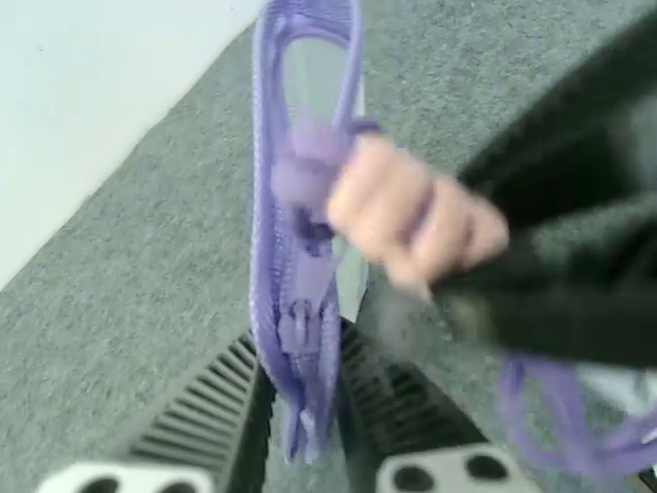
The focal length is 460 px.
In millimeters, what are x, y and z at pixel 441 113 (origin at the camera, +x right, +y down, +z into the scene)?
(100, -116, 404)

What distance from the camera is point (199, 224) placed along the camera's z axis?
1.362ft

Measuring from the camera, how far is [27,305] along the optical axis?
16.56 inches

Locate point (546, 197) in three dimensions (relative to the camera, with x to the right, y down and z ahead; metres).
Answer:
(0.039, -0.009, 0.083)

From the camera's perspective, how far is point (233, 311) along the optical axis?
34.7 cm

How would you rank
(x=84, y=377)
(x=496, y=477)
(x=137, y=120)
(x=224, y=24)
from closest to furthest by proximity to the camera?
(x=496, y=477)
(x=84, y=377)
(x=137, y=120)
(x=224, y=24)

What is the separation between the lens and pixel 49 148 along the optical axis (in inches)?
17.84

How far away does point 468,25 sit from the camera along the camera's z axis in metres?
0.466

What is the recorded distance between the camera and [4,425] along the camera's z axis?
1.147 feet

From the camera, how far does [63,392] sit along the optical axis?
351 mm

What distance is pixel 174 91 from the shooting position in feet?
1.799

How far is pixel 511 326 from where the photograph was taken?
0.064 metres

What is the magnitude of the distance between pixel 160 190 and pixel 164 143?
0.074m

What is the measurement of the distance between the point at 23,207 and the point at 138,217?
0.110 metres

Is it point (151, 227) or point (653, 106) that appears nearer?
point (653, 106)

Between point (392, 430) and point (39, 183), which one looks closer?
point (392, 430)

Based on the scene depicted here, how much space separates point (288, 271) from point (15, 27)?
1.475 ft

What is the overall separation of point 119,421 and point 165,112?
0.359 metres

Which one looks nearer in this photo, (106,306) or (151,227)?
(106,306)

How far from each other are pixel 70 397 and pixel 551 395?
0.328m

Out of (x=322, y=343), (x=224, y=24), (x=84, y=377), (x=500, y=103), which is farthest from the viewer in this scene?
(x=224, y=24)

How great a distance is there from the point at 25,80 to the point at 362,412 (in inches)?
18.53

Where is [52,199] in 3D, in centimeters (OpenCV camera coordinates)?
(-27.4, -4.7, 46.7)
